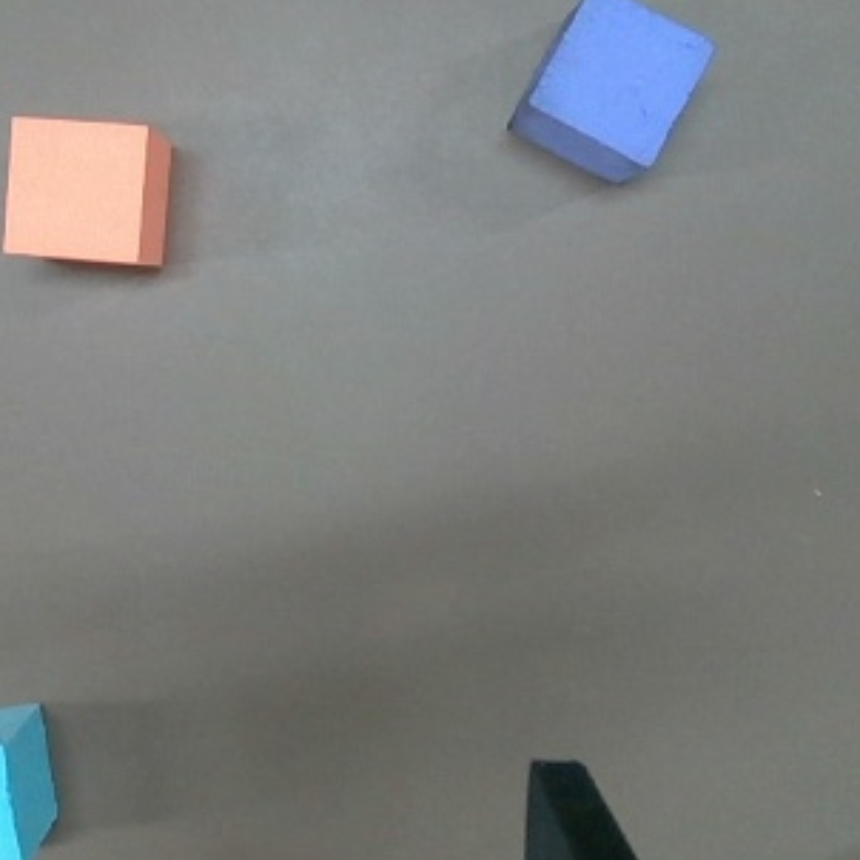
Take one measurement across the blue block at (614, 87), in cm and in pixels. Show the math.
Real size ~ 5.9 cm
Endpoints: (550, 53), (673, 118)
Apparent size = sqrt((673 - 550)**2 + (118 - 53)**2) = 139 px
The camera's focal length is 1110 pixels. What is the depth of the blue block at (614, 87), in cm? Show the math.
Depth = focal length * real size / apparent size = 1110 * 5.9 / 139 = 47.1 cm
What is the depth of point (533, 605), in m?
0.537
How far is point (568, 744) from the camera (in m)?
0.539
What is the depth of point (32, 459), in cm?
55.0
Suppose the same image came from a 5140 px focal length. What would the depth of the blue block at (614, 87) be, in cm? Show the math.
Depth = focal length * real size / apparent size = 5140 * 5.9 / 139 = 218.2 cm
